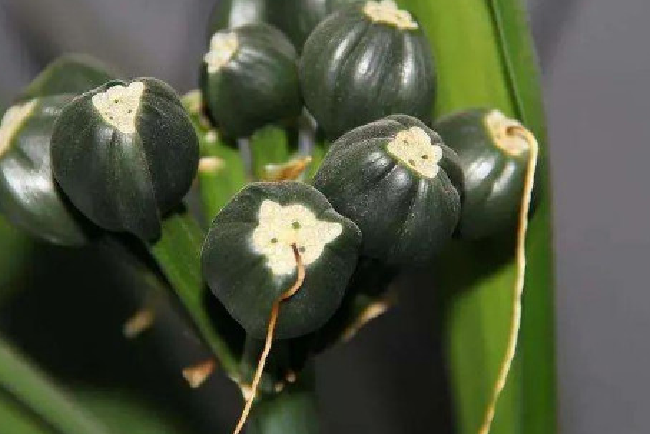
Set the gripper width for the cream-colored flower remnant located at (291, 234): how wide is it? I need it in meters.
0.014 m

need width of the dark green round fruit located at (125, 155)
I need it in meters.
0.024 m

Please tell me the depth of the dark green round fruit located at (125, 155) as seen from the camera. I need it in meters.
0.260 m

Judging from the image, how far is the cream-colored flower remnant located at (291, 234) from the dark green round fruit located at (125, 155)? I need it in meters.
0.031 m

